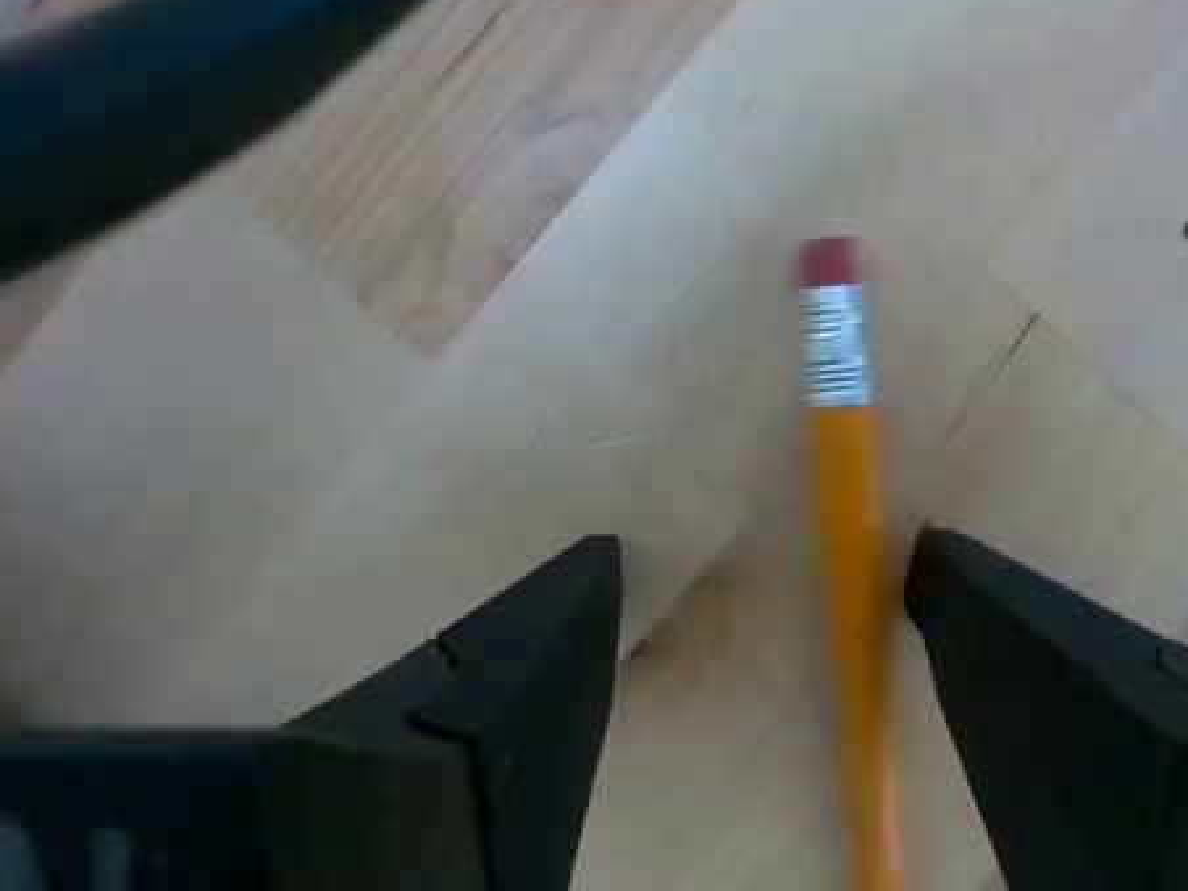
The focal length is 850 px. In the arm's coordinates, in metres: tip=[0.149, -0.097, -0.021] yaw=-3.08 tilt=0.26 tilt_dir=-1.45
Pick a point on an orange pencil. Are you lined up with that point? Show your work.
Orange pencil: at (842, 563)
Going straight down, the gripper lands at: (779, 574)
Error right in the image ≈ 0.007 m
Error up in the image ≈ 0.003 m
Image right, in the arm's axes = (cos(yaw), sin(yaw)) = (cos(-3.08), sin(-3.08)) = (-0.998, -0.062)
Image up, in the arm's axes = (-sin(yaw), cos(yaw)) = (0.062, -0.998)
Move = error right * image right + error up * image up = 0.007 * (-0.998, -0.062) + 0.003 * (0.062, -0.998) = (-0.007, -0.003) m
New position = tip + move = (0.149, -0.097) + (-0.007, -0.003) = (0.142, -0.100) m
Length of the move = sqrt((-0.007)^2 + (-0.003)^2) = 0.008 m
Lined up (within 0.02 m)? 0.008 < 0.02, so yes
